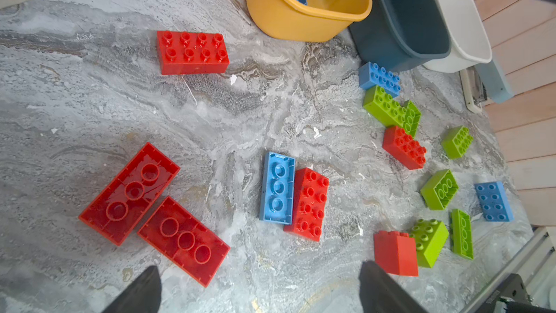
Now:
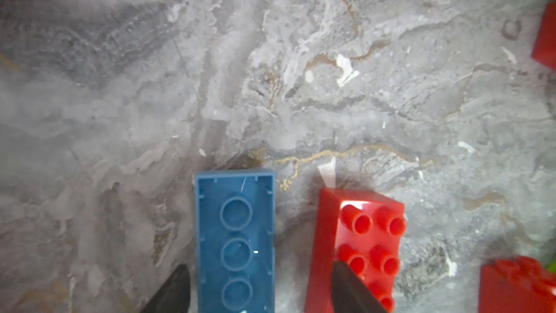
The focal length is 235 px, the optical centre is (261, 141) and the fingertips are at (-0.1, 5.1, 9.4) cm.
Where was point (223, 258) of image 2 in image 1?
[274, 186]
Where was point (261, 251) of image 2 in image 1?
[287, 188]
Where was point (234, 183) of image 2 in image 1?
[280, 159]
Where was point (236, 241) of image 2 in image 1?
[279, 182]
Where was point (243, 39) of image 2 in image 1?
[283, 113]
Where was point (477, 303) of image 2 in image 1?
[373, 253]
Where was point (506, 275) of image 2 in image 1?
[382, 234]
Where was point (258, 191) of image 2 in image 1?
[288, 164]
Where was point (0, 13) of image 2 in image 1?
[210, 83]
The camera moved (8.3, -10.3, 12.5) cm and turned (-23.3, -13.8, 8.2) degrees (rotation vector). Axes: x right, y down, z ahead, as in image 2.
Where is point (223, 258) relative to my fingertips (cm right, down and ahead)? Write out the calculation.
Match in image 1: (274, 186)
Lens distortion: small
With the camera's turn undone = (274, 186) rotated by (23.3, 13.8, -8.2) degrees = (333, 82)
Parallax in y = 82 − 258 = -176 px
Pixels from centre = 82 − 141 = -59 px
Depth = (focal length × move down − pixels from centre × move ahead) ÷ parallax = (235 × (-10.3) − (-59) × 12.5) ÷ (-176) = (-2420.5 − (-737.5)) ÷ (-176) = -1683 ÷ (-176) = 9.6 cm
Right of the camera ≈ -1.5 cm
Down from the camera ≈ 4.4 cm
Offset = (right, down, depth) − fingertips = (-1.5, 4.4, 9.6) − (-0.1, 5.1, 9.4) = (-1.4, -0.7, 0.2) cm
Between the fingers? yes
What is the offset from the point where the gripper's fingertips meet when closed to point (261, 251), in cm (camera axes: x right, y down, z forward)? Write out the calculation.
Match in image 1: (287, 188)
Lens distortion: small
With the camera's turn undone = (287, 188) rotated by (23.3, 13.8, -8.2) degrees = (348, 82)
Parallax in y = 82 − 251 = -169 px
Pixels from centre = 82 − 141 = -59 px
Depth = (focal length × move down − pixels from centre × move ahead) ÷ parallax = (235 × (-10.3) − (-59) × 12.5) ÷ (-169) = (-2420.5 − (-737.5)) ÷ (-169) = -1683 ÷ (-169) = 10.0 cm
Right of the camera ≈ 0.0 cm
Down from the camera ≈ 4.3 cm
Offset = (right, down, depth) − fingertips = (0.0, 4.3, 10.0) − (-0.1, 5.1, 9.4) = (0.1, -0.8, 0.6) cm
Between the fingers? maybe
